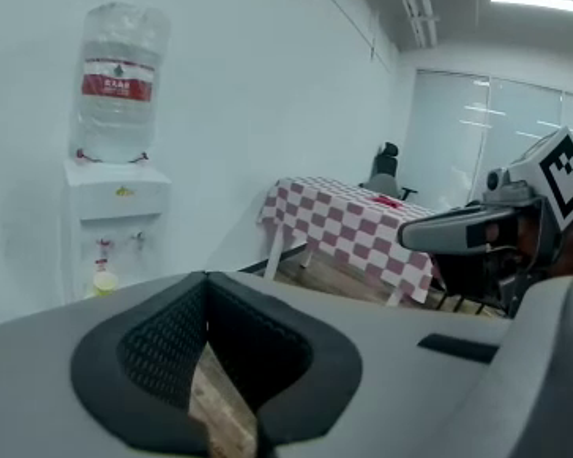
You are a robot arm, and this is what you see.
depth order the dispenser seen at 117,215 vs pixel 128,280 - farther = pixel 128,280
pixel 234,103 distance to camera = 0.98 metres
pixel 363,123 to the dispenser seen at 117,215 straight line = 2.58 metres
